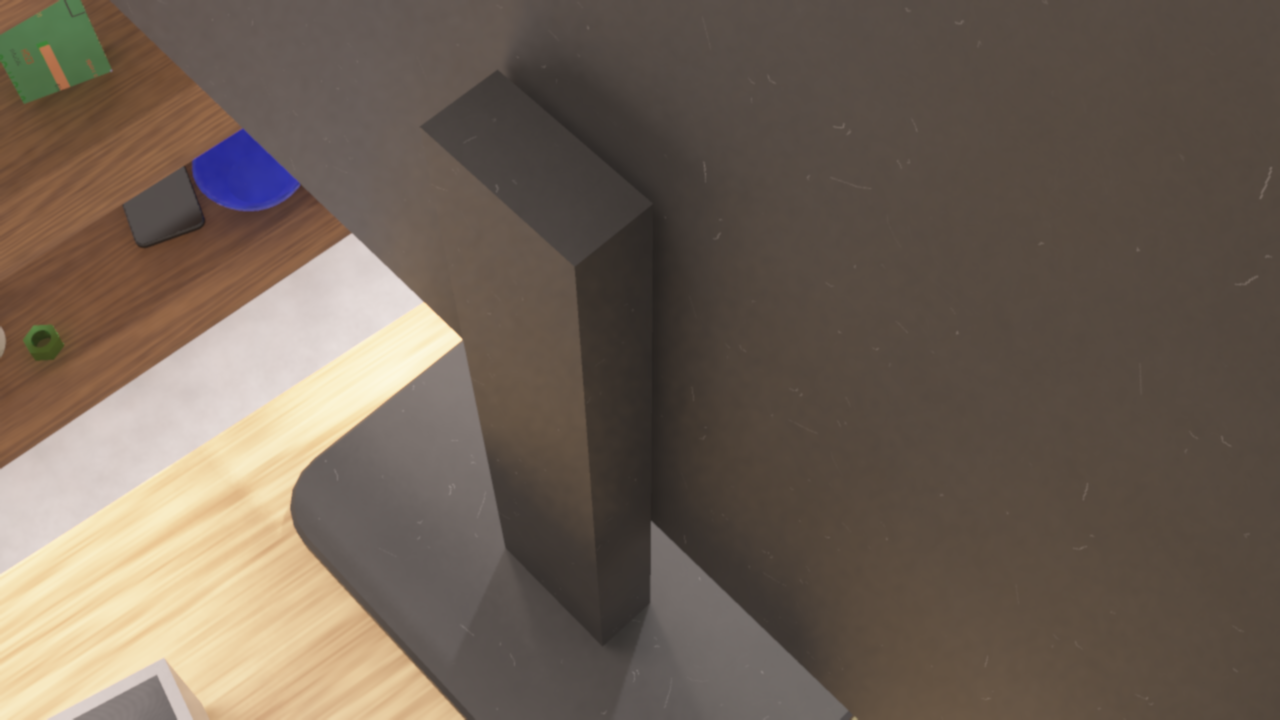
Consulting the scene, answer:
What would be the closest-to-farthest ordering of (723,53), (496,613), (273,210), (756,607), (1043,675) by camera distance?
(723,53) → (1043,675) → (756,607) → (496,613) → (273,210)

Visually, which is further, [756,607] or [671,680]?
[671,680]

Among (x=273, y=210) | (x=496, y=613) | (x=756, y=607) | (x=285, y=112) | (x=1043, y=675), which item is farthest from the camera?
(x=273, y=210)

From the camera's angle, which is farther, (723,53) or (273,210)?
(273,210)

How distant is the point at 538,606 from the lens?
0.62m

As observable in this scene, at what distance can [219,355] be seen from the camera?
5.473 ft

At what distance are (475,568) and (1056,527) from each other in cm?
32.9

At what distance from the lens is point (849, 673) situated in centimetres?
49.6

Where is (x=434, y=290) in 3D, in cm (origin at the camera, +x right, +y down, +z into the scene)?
(-7.3, -2.5, 57.3)

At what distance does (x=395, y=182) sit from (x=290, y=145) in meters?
0.09

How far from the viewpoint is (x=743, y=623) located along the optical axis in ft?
2.01

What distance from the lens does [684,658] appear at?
607mm

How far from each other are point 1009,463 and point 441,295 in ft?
0.93

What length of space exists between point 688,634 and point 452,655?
0.09 m

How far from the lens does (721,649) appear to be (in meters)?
0.61

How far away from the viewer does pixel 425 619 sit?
0.61 metres

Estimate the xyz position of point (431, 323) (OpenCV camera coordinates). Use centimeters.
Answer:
(-8.8, -1.5, 68.8)

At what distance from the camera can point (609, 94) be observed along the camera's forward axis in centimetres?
36.4

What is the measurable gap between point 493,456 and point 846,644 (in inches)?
5.47

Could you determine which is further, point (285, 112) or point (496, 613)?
point (496, 613)

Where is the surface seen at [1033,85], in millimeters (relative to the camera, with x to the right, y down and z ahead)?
(60, -42, 249)

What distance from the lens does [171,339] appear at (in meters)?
1.67

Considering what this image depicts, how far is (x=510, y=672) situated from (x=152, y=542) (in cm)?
15.5
